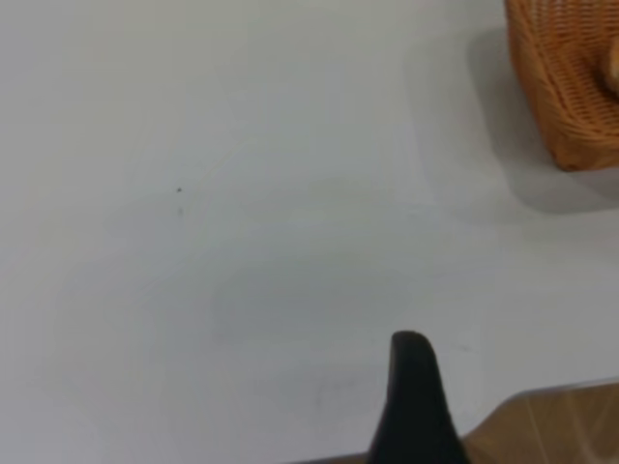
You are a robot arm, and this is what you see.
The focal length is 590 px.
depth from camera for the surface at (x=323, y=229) 47.6 cm
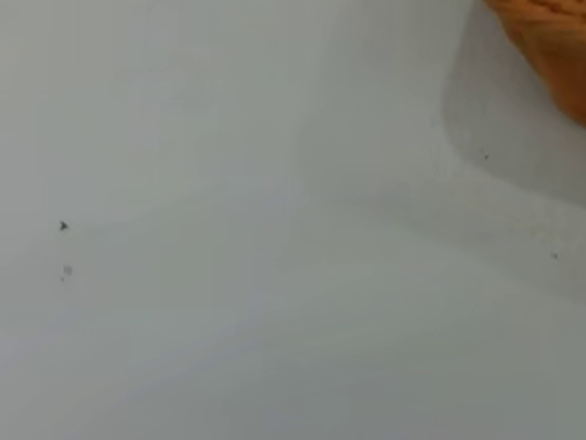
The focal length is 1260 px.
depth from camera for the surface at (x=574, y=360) 45.1 cm
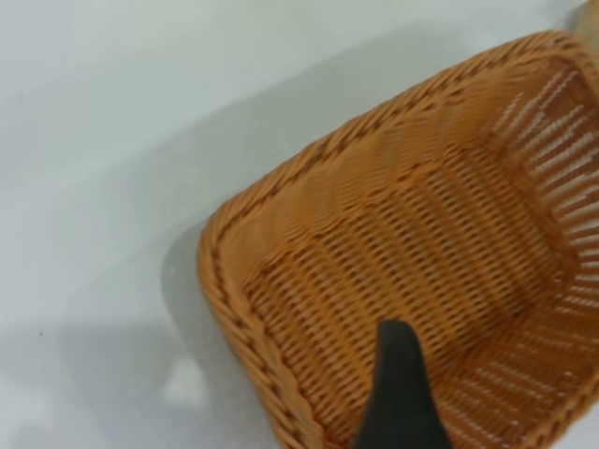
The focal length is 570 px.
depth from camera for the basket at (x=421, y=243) 39.8 cm
